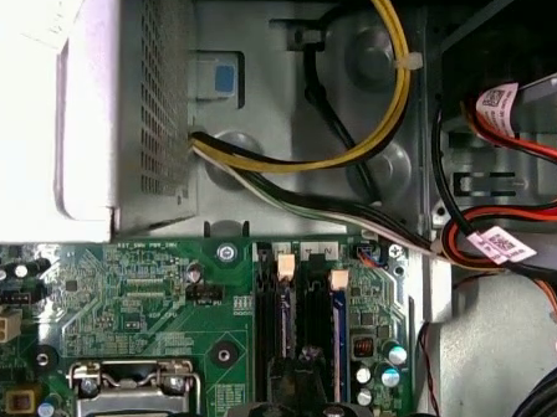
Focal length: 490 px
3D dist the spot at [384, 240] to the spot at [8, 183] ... 169 millimeters
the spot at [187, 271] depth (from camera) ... 207 millimeters
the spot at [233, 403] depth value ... 211 millimeters
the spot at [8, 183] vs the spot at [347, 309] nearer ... The spot at [8, 183]
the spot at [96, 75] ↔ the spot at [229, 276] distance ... 151 millimeters
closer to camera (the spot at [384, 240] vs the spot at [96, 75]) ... The spot at [96, 75]
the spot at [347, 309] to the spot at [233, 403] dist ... 63 millimeters
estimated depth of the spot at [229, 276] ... 211 millimeters
